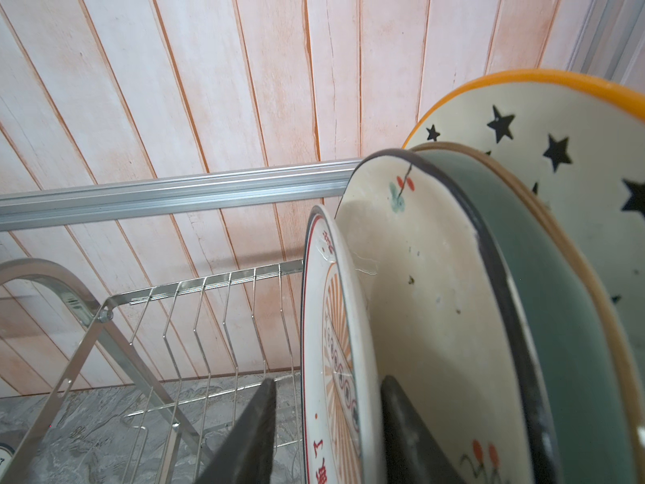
less depth (the point at (449, 135) vs the point at (75, 125)): point at (449, 135)
less depth (the point at (178, 433) vs the point at (527, 28)): point at (527, 28)
less depth (the point at (629, 281) vs the point at (397, 57)): point at (629, 281)
the point at (10, 361) distance from viewpoint (millimetres): 496
